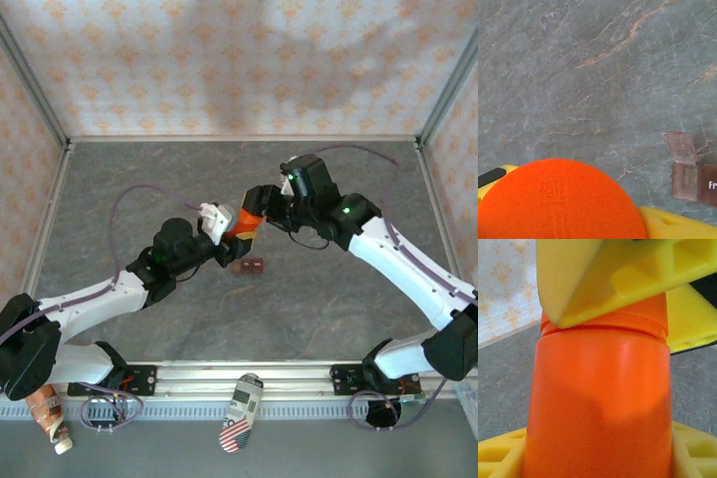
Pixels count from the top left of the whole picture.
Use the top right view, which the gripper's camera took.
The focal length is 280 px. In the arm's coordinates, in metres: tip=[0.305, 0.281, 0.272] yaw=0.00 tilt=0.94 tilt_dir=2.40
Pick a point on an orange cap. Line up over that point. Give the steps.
Orange cap: pixel (554, 225)
Where the gripper would land: (558, 220)
Gap right in the image ~ 0.012 m
Gap up in the image ~ 0.003 m
Image right, in the arm's axes = (cos(yaw), sin(yaw)) = (cos(0.00), sin(0.00)) = (1.000, 0.000)
Image up, in the arm's axes = (-sin(yaw), cos(yaw)) = (0.000, 1.000)
Move = gap right * image right + gap up * image up = 0.012 * (1.000, 0.000) + 0.003 * (0.000, 1.000) = (0.012, 0.003) m
New position = tip + move = (0.305, 0.281) + (0.012, 0.003) = (0.317, 0.284) m
Length of the move = sqrt(0.012**2 + 0.003**2) = 0.012 m
Already lined up (within 0.02 m)? 0.012 < 0.02, so yes
